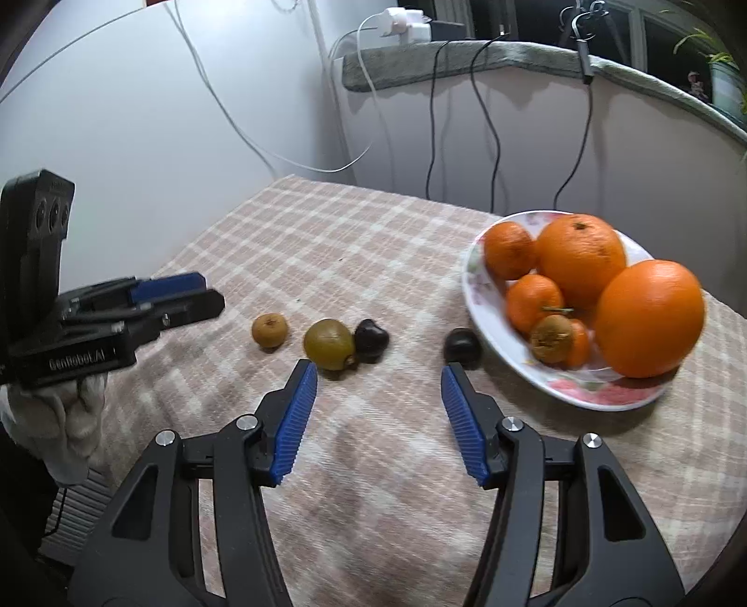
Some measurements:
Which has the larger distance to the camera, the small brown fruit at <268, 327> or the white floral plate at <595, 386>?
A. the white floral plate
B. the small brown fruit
B
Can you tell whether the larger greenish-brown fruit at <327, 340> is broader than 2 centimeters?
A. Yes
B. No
A
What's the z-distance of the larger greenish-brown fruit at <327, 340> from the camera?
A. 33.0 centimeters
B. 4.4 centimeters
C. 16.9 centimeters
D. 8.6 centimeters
C
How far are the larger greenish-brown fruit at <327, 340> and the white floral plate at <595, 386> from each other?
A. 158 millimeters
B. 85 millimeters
A
